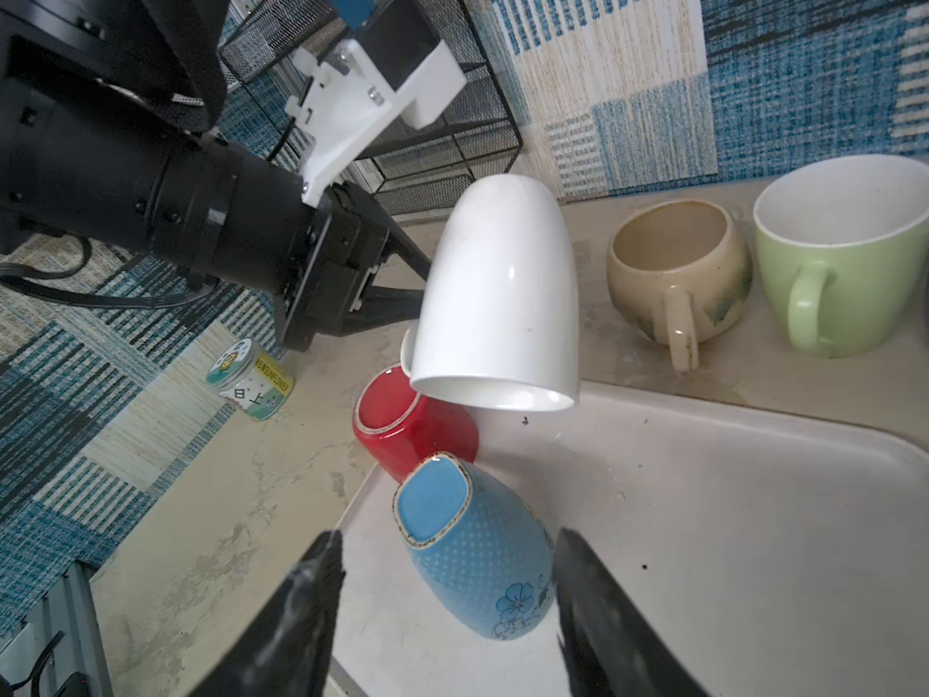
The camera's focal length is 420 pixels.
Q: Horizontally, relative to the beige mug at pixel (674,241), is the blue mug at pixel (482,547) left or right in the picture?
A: left
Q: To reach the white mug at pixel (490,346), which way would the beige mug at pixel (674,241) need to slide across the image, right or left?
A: left
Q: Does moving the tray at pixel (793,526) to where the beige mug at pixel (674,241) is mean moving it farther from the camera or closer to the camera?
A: farther
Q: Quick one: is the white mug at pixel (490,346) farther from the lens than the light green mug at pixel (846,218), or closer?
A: closer
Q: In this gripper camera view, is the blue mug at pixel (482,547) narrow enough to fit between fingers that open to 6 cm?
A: No
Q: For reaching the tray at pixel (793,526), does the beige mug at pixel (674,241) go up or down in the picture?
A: down
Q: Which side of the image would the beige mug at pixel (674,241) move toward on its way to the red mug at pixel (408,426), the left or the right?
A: left
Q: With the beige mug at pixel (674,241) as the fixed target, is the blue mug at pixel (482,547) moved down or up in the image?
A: up
